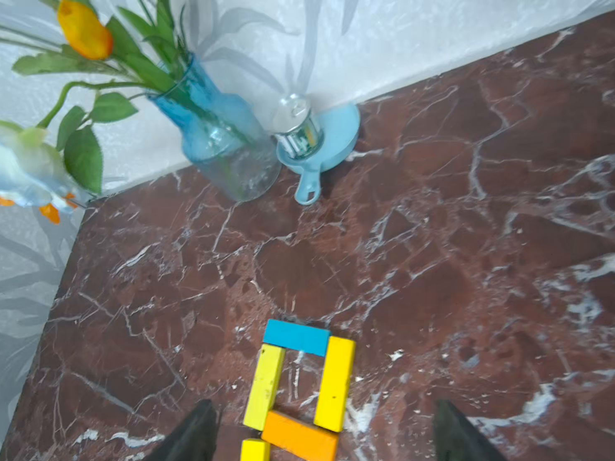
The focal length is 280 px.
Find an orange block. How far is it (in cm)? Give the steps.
Location: (302, 439)
Opposite edges: (264, 427), (335, 453)
Size in pixels = √((335 - 264)² + (453 - 427)²) = 76 px
Actual size ≈ 8.8 cm
Distance from the camera = focal length · actual size / size in pixels = 280 · 8.8 / 76 = 32.4 cm
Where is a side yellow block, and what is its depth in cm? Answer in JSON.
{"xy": [254, 458], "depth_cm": 32.3}
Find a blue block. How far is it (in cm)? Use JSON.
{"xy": [293, 336], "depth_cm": 36.0}
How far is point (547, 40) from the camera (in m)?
0.403
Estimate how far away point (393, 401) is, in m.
0.307
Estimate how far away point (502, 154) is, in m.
0.365
